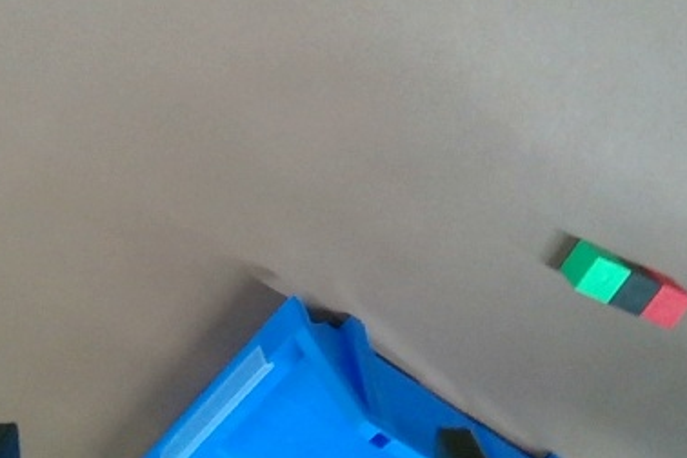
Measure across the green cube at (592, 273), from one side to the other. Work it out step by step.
True size ≈ 3.4 cm
Opposite edges: (581, 291), (606, 253)
Size in the image = √((606 - 581)² + (291 - 253)²) = 45 px
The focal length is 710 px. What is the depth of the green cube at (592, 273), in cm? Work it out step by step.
Depth = focal length × true size / size in the image = 710 × 3.4 / 45 = 53.6 cm
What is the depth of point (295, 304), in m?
0.546
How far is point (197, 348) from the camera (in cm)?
60.3
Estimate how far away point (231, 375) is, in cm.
57.2
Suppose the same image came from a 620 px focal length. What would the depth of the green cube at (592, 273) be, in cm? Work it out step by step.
Depth = focal length × true size / size in the image = 620 × 3.4 / 45 = 46.8 cm
